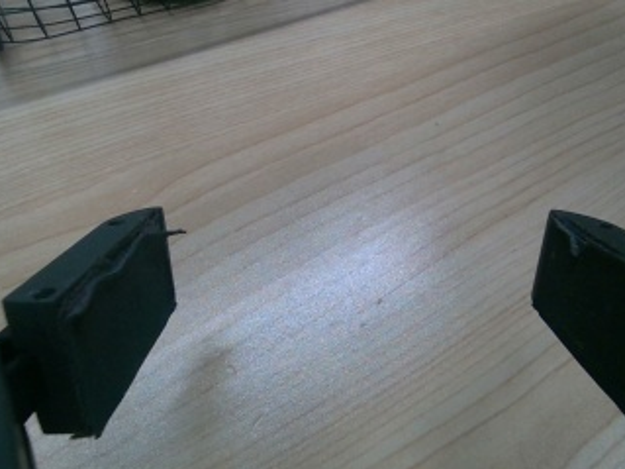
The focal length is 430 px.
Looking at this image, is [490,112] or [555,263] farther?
[490,112]

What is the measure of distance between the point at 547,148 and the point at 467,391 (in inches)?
4.36

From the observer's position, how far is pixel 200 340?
128 mm

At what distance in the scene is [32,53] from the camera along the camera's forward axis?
18.5cm

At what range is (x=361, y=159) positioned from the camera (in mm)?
166

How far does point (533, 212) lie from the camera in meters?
0.158

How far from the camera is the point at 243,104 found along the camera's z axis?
17.7 centimetres

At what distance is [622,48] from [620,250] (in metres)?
0.202

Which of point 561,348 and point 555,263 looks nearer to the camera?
point 555,263

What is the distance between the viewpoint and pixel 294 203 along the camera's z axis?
154mm

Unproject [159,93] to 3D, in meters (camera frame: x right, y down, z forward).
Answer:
(-0.063, -0.058, 0.178)

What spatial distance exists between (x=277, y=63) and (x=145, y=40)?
60mm

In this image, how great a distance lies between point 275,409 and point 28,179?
0.118 metres

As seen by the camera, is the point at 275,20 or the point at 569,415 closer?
the point at 569,415

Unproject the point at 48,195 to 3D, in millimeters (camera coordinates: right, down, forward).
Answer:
(-92, -14, 151)

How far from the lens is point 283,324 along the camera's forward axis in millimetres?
132

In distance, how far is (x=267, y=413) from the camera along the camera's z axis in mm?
119
